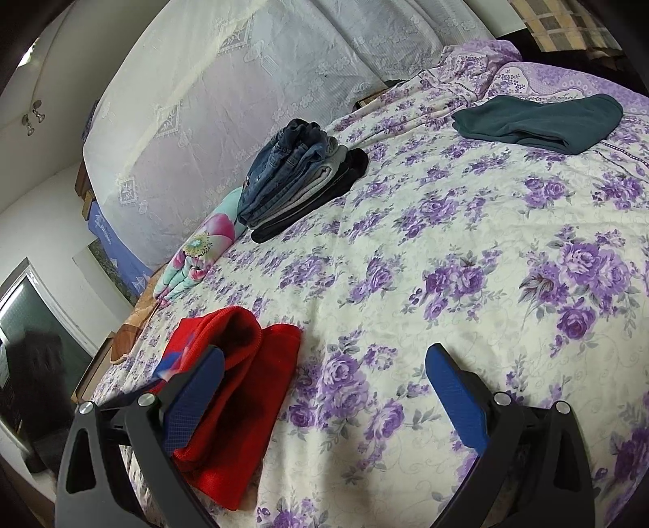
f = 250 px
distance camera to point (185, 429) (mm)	65
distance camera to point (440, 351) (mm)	92
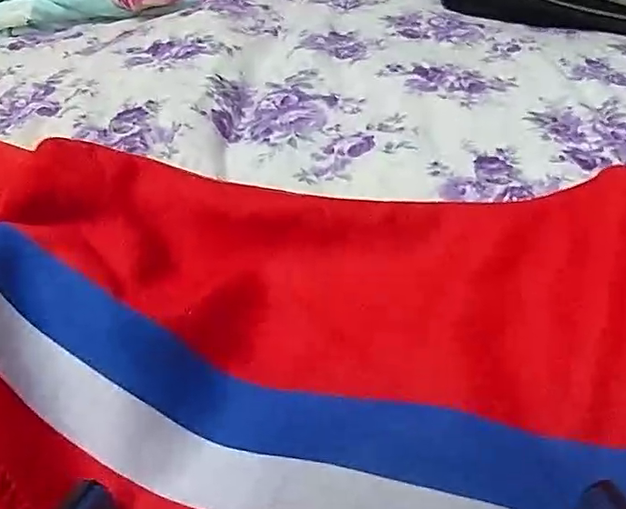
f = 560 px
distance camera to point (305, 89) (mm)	268
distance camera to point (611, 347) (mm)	125
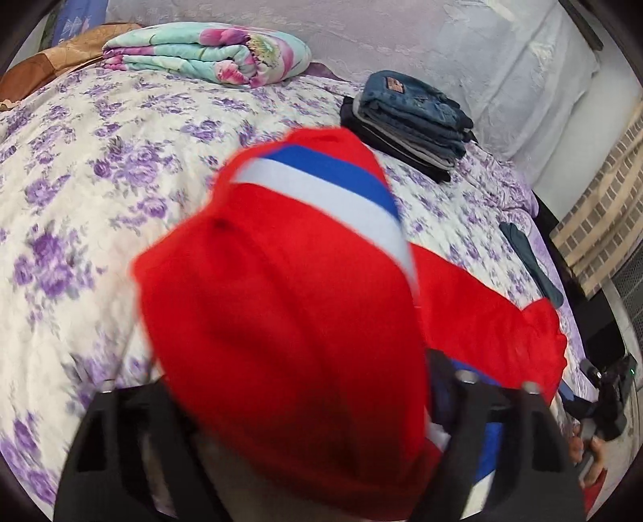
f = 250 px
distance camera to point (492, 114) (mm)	581
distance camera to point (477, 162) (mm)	662
